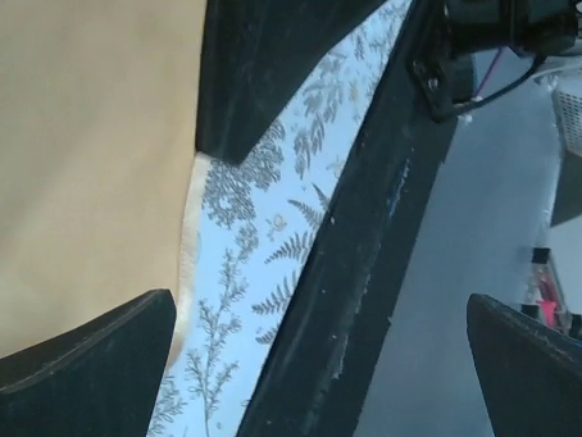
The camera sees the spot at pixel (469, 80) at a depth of 55.1 cm.
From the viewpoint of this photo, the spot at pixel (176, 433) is 25.5 cm away.
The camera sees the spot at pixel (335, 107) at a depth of 36.1 cm.
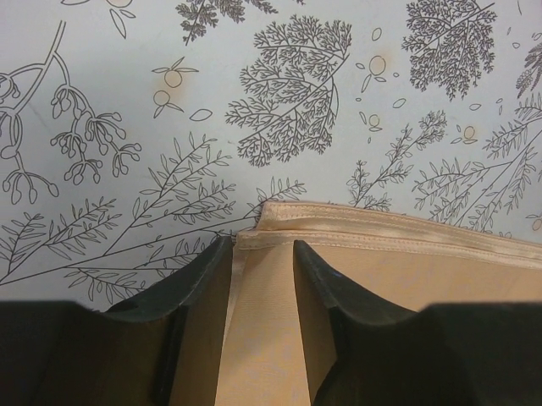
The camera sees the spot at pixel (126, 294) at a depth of 14.8 cm.
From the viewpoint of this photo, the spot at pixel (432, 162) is 18.3 cm away.
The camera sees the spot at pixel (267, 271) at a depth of 16.7 cm.
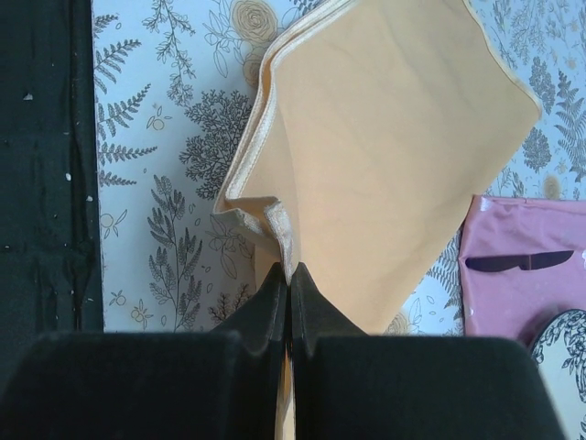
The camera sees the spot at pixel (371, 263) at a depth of 31.7 cm.
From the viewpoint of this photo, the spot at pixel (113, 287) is 22.9 cm away.
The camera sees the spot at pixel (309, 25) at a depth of 30.0 cm.
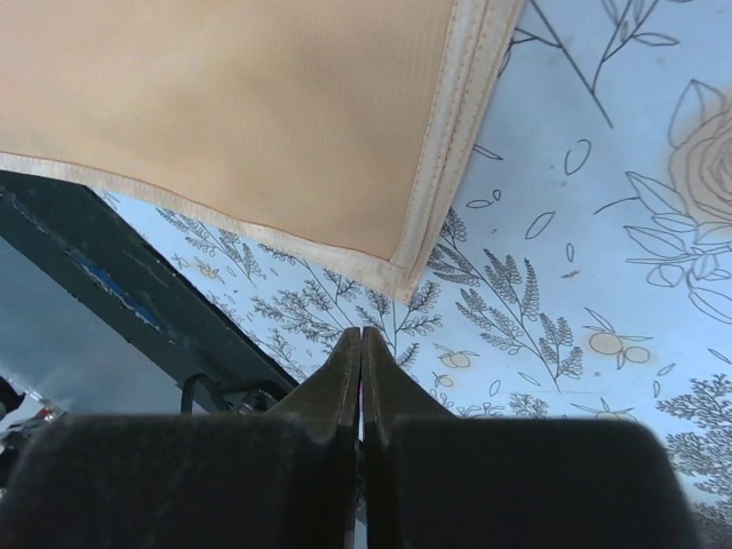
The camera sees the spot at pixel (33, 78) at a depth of 18.1 cm.
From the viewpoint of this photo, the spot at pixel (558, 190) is 12.9 cm away.
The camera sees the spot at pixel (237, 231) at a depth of 19.6 cm.
